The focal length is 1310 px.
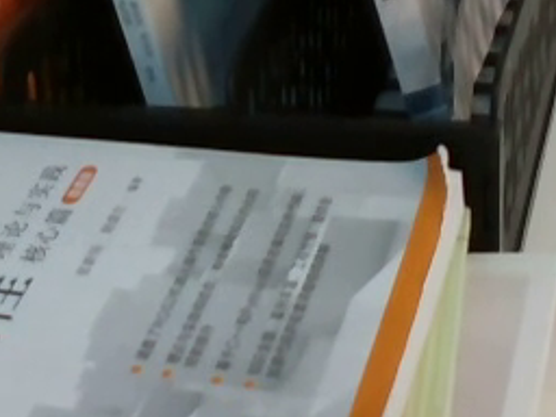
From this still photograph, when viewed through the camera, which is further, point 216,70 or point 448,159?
point 216,70

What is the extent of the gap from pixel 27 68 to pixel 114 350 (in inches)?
7.92

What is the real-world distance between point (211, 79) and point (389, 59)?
0.07 meters

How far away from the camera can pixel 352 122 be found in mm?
398

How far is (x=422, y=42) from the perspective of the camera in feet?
1.50

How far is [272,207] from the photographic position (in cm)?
38.1

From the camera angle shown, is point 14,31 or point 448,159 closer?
point 448,159

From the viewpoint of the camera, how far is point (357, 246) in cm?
36.6

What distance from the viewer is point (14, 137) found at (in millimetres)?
420

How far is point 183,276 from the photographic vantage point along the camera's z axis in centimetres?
36.1

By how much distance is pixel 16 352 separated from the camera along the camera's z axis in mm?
342

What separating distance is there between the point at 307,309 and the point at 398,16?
0.463 feet

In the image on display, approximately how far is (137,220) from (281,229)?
43 millimetres

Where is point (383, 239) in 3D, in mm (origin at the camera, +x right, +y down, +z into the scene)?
(29, 9, 367)

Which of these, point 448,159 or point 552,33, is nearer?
point 448,159

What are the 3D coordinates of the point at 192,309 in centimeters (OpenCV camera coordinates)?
(-2.3, 2.7, 35.1)

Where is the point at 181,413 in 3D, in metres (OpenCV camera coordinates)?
(-0.024, 0.050, 0.320)

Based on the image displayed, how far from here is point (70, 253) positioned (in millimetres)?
373

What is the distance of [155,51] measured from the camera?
46.1 cm

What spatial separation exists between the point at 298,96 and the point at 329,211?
0.367ft

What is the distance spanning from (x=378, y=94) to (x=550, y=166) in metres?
0.08
